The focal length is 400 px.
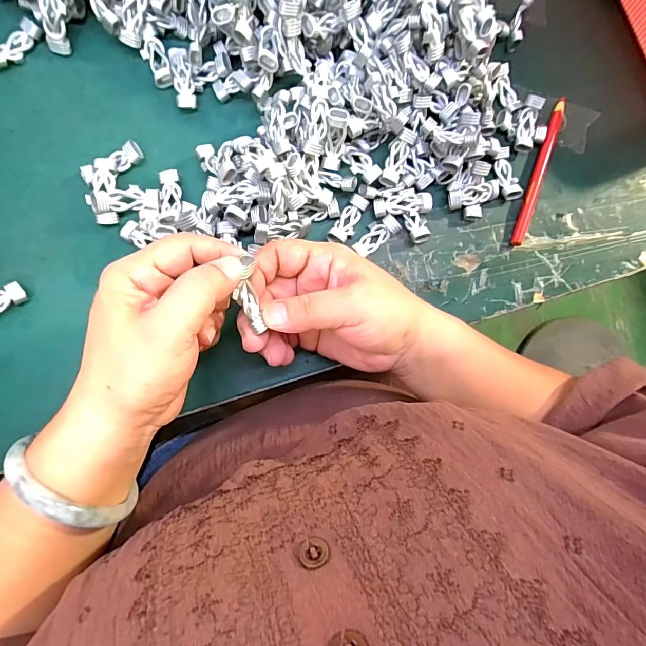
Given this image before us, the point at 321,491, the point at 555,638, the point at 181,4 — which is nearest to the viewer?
the point at 555,638

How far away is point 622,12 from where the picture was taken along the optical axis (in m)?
0.366

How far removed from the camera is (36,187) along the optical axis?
296 millimetres

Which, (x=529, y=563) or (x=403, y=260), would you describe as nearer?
(x=529, y=563)

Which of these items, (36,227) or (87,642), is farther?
(36,227)

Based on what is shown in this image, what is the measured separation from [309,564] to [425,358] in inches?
5.46

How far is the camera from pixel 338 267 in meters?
0.243

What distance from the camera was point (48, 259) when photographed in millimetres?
288

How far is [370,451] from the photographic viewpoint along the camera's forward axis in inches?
8.27

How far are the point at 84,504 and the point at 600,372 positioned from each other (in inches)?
12.74

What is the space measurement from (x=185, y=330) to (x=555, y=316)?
1149 millimetres

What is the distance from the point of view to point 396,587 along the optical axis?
6.13 inches

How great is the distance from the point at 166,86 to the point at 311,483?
305 millimetres

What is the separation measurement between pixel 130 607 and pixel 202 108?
0.321 metres

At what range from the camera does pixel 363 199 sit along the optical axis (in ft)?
1.039

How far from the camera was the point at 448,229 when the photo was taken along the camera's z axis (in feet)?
1.091

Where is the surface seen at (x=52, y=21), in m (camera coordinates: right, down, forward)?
(-0.192, -0.214, 0.288)

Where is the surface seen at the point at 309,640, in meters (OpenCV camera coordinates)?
(-0.005, 0.113, 0.144)

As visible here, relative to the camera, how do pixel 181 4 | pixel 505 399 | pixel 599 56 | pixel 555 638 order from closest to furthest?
1. pixel 555 638
2. pixel 505 399
3. pixel 181 4
4. pixel 599 56

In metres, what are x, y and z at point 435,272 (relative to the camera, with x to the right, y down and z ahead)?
(0.090, -0.040, 0.324)

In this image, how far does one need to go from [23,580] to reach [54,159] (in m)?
0.270

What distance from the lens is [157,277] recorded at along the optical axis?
0.674 feet

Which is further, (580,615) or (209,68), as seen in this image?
(209,68)
